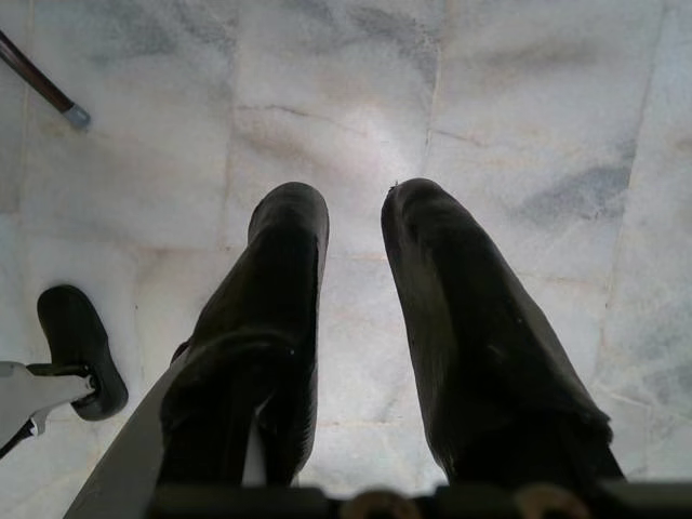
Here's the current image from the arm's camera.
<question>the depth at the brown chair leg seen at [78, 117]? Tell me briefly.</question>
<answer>That's 57.2 centimeters.</answer>
